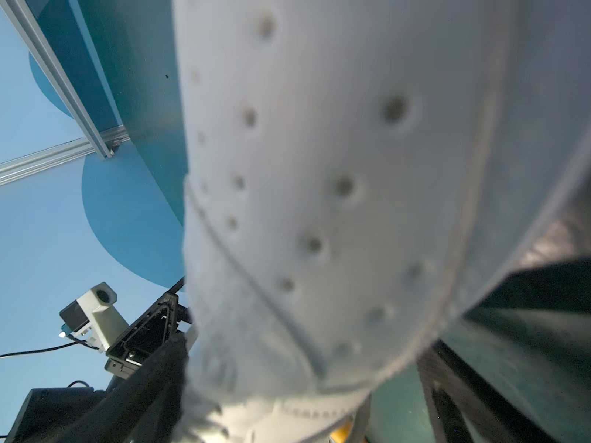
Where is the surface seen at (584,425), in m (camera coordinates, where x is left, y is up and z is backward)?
(-0.088, -0.058, -0.080)

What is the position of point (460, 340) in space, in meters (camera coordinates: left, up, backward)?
(-0.066, -0.044, -0.103)

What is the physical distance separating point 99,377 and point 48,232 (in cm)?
37.9

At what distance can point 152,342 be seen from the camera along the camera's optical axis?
0.956 feet

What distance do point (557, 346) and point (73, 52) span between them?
0.702 meters

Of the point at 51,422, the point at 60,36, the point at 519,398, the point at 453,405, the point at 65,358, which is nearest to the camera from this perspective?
the point at 453,405

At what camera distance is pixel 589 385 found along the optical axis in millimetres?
73

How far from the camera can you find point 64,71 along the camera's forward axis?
17.85 inches

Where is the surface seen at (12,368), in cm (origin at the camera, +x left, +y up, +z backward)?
(65.6, -31.6, -61.1)

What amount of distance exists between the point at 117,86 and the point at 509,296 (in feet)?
2.138

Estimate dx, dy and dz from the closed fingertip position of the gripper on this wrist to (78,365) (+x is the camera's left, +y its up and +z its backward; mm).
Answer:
(542, -292, -560)

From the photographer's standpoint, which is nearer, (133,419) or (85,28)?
(133,419)

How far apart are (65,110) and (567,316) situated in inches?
34.36

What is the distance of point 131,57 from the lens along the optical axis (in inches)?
11.65

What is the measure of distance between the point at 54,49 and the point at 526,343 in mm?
670

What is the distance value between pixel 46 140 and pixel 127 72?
507 mm

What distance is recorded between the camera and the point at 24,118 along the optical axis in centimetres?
55.8

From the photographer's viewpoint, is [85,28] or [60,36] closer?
[60,36]

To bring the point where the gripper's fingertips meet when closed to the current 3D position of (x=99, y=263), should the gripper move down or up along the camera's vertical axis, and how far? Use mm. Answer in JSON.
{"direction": "down", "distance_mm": 63}

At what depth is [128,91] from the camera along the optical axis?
0.418 m

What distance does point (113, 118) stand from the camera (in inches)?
26.42

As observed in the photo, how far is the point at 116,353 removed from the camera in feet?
0.899

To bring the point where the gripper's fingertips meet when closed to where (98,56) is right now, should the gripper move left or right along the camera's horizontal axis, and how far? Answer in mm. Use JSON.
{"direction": "left", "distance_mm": 412}

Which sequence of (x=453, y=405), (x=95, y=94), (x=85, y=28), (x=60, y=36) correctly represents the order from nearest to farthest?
1. (x=453, y=405)
2. (x=60, y=36)
3. (x=85, y=28)
4. (x=95, y=94)

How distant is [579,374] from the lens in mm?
73

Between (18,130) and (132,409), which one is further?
(18,130)

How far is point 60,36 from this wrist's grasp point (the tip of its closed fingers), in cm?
61.4
